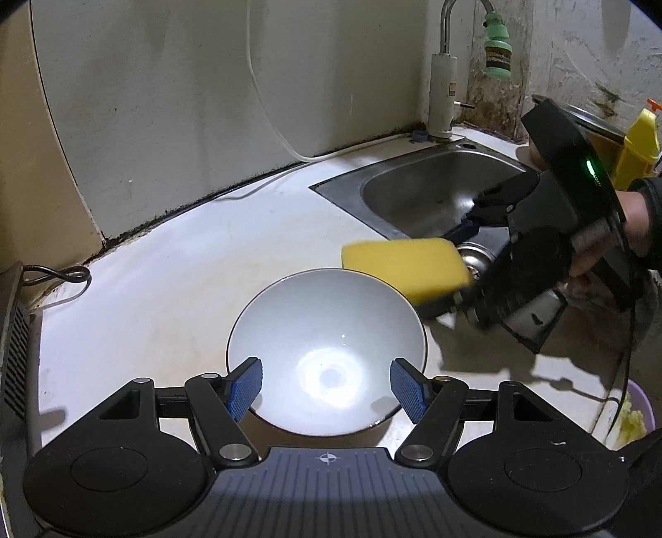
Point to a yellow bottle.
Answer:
[637,145]

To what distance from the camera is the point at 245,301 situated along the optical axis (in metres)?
0.283

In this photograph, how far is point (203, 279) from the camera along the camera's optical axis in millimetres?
306

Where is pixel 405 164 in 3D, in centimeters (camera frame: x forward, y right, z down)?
(47.7, 13.2, -20.9)

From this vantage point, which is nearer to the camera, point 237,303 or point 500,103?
point 237,303

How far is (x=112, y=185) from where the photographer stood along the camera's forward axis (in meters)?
0.312

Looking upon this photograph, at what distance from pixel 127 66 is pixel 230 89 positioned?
14.5 centimetres

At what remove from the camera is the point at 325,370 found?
19.7 cm

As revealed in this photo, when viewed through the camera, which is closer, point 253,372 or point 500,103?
point 253,372

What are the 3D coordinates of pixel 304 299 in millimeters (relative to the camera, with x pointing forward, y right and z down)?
(201, -14, 7)

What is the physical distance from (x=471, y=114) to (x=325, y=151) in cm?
43.7

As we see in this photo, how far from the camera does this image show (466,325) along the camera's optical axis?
0.253 meters

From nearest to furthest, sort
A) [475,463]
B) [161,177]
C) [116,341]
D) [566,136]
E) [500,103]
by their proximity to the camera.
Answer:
[475,463]
[566,136]
[116,341]
[161,177]
[500,103]

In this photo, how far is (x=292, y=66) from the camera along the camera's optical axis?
0.356 meters

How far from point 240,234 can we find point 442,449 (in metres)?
0.336

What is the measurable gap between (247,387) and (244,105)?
38.4 cm

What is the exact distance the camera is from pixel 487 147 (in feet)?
1.804

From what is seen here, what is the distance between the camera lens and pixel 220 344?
0.251 m
